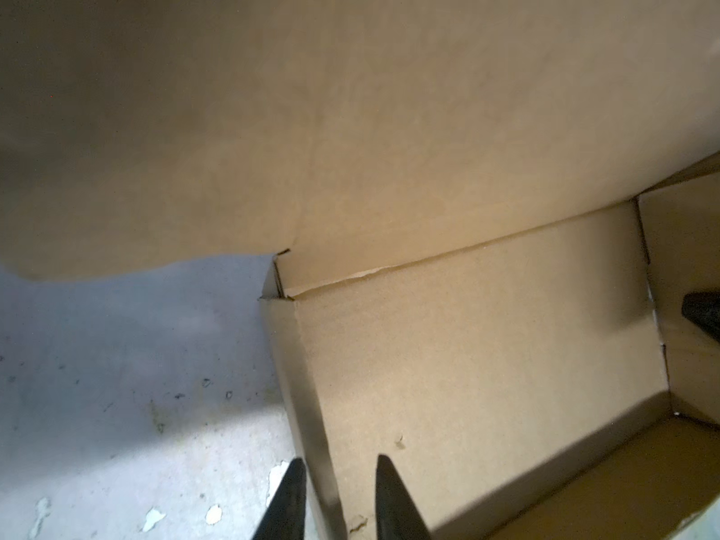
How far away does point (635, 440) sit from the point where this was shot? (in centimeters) 20.8
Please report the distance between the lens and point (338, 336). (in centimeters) 14.0
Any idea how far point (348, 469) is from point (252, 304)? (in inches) 3.3
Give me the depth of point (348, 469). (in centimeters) 13.6
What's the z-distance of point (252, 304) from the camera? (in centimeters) 13.3
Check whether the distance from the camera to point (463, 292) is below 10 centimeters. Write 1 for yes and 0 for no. 0
